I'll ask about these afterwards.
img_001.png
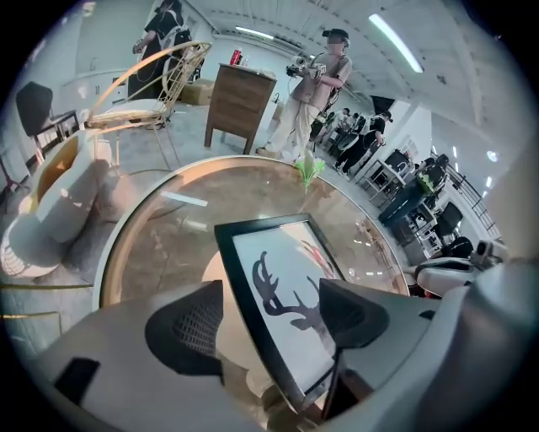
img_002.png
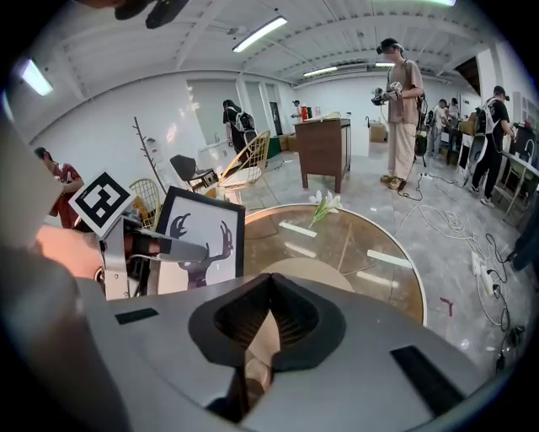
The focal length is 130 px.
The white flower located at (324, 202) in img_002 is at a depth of 40 cm.
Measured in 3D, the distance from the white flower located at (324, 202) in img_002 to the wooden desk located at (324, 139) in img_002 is 99 cm.
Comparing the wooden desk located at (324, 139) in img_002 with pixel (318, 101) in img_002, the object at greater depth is pixel (318, 101) in img_002.
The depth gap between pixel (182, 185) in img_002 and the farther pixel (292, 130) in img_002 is 201 cm.
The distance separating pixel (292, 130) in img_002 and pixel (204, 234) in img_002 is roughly 534 cm.
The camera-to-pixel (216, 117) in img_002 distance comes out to 265 cm.
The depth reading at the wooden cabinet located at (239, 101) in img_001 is 80 cm.
